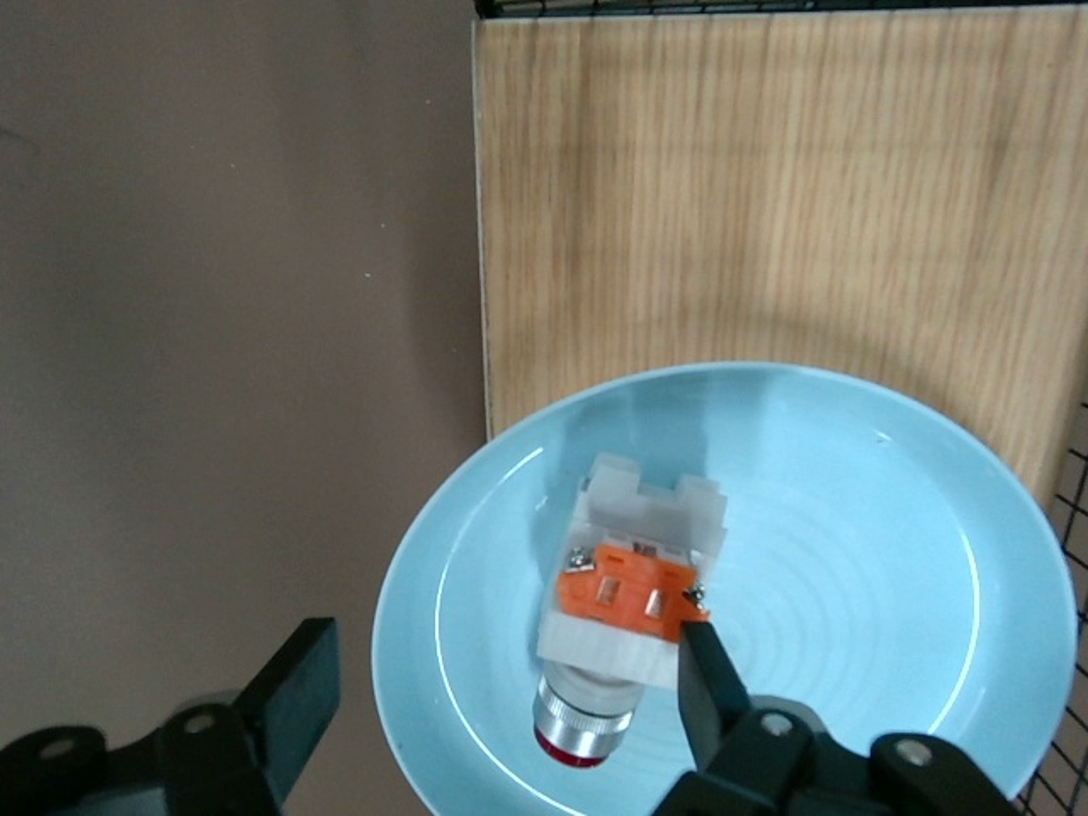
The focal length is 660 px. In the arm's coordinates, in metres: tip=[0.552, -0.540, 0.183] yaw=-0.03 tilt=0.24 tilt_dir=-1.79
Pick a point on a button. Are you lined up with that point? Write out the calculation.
Button: pixel (628, 599)
Going straight down, the gripper lands at: (518, 595)
Gap right in the picture: about 0.029 m
Gap up in the picture: about 0.019 m
Picture right, in the arm's axes = (cos(yaw), sin(yaw)) = (cos(-0.03), sin(-0.03)) = (1.000, -0.030)
Picture up, in the arm's axes = (-sin(yaw), cos(yaw)) = (0.030, 1.000)
Move = gap right * picture right + gap up * picture up = 0.029 * (1.000, -0.030) + 0.019 * (0.030, 1.000) = (0.030, 0.018) m
New position = tip + move = (0.552, -0.540) + (0.030, 0.018) = (0.582, -0.522) m
Distance to move = sqrt(0.030^2 + 0.018^2) = 0.035 m
Lined up (within 0.02 m)? 0.035 >= 0.02, so no
